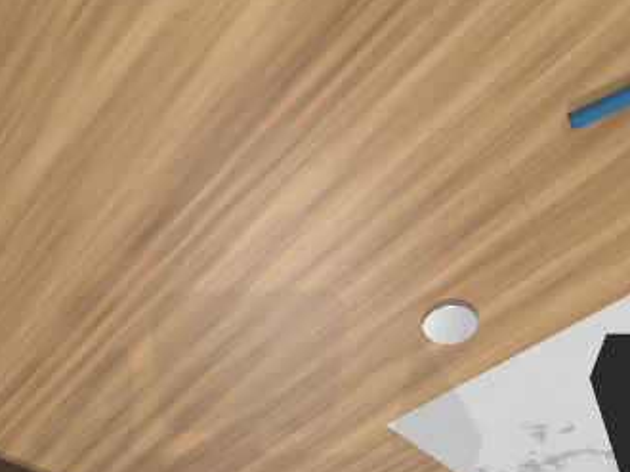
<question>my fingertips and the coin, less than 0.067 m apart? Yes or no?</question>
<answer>No</answer>
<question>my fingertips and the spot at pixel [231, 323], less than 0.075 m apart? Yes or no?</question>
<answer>No</answer>
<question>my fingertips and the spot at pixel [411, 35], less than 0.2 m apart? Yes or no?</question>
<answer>Yes</answer>
